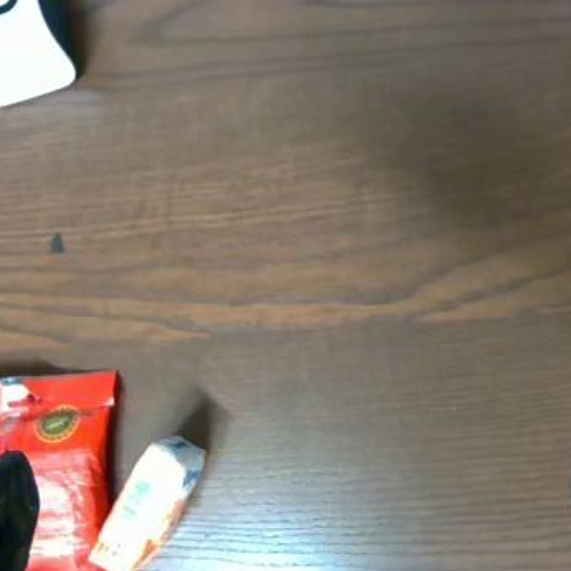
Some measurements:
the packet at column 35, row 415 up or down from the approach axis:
Down.
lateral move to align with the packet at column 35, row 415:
Left: 17cm.
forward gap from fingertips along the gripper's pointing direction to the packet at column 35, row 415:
21cm.
